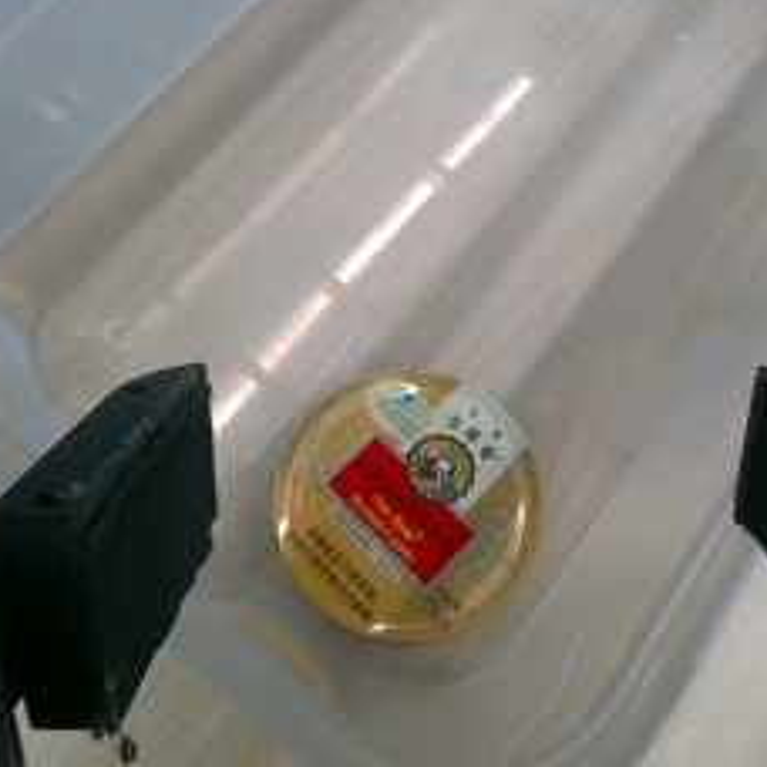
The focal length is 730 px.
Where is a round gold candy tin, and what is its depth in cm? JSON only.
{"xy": [405, 486], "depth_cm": 18.9}
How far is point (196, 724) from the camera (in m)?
0.195
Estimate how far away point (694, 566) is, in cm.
21.1
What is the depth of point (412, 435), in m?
0.193
